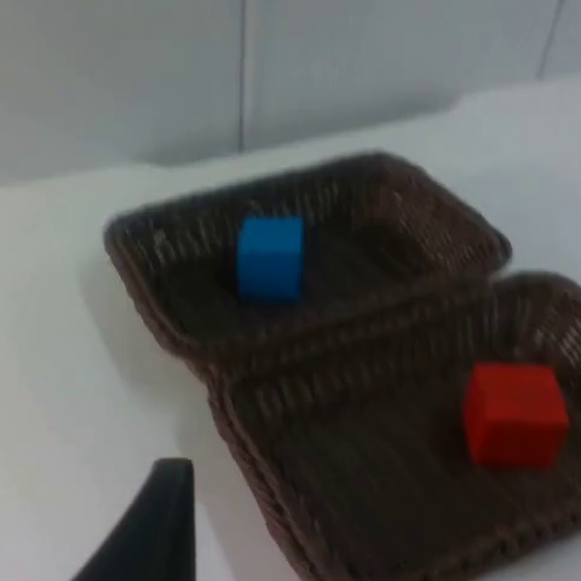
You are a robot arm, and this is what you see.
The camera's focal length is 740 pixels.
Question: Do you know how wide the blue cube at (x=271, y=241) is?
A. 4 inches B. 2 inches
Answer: B.

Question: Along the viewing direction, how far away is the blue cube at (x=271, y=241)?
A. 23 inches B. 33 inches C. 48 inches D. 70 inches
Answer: A.

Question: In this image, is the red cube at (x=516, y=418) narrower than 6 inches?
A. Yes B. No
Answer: A.

